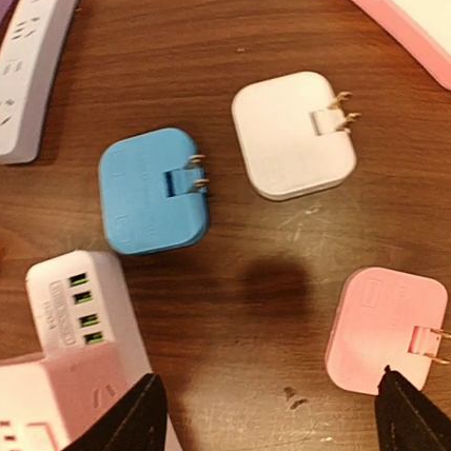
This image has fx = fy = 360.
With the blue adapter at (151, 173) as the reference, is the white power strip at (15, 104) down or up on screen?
up
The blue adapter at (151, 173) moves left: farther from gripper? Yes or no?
yes
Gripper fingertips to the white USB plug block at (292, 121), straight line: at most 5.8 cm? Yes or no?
no
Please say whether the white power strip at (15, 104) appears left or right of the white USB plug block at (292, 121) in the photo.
left
